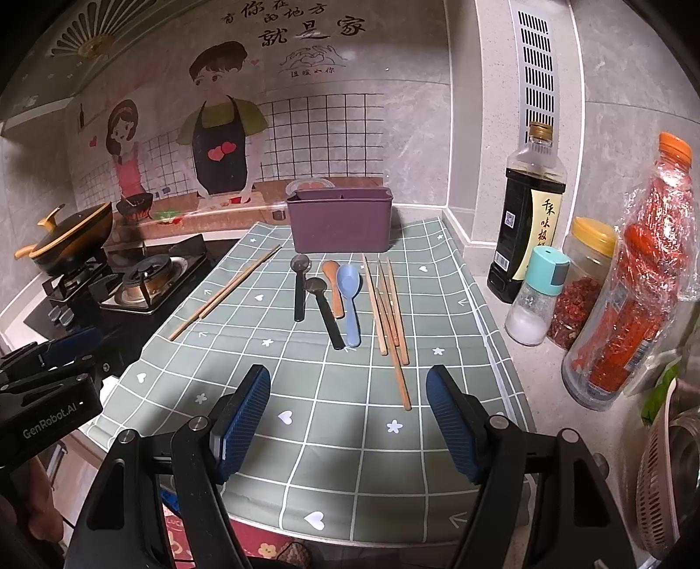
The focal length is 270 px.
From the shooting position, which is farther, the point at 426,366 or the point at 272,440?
the point at 426,366

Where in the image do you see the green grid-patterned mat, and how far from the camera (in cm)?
[332, 447], 20.2 cm

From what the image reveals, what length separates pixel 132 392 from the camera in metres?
0.228

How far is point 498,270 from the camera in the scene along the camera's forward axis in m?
0.359

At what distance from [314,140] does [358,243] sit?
26.2 cm

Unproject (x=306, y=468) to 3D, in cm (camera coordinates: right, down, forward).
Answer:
(-3.4, 13.8, 18.3)

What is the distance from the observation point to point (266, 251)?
0.528 m

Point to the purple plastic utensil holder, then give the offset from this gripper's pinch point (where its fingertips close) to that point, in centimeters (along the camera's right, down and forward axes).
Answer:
[341,219], offset (-1.5, -17.3, 33.3)

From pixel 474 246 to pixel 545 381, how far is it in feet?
0.797

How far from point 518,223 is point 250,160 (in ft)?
1.880

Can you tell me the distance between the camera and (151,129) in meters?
0.496

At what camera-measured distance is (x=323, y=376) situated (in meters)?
0.269

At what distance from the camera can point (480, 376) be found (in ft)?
0.819

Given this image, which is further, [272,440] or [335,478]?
[272,440]

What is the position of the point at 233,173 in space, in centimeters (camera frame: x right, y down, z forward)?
(-28.4, -30.4, 57.4)

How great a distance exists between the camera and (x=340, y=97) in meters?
0.453

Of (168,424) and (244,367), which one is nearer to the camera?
(168,424)

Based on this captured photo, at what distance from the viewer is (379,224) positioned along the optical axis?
465 millimetres

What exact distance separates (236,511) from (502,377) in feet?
0.898
